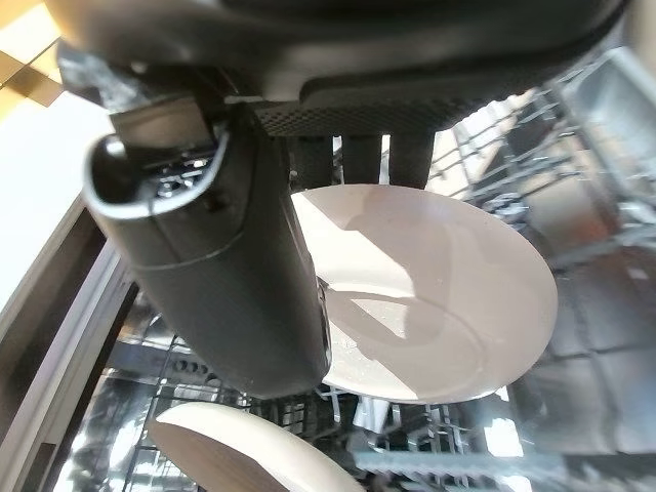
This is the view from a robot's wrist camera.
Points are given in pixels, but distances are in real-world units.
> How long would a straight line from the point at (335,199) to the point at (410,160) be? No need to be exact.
3 cm.
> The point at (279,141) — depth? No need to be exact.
8 cm.
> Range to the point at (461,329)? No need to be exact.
13 cm.
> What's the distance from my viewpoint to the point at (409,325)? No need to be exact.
14 cm.
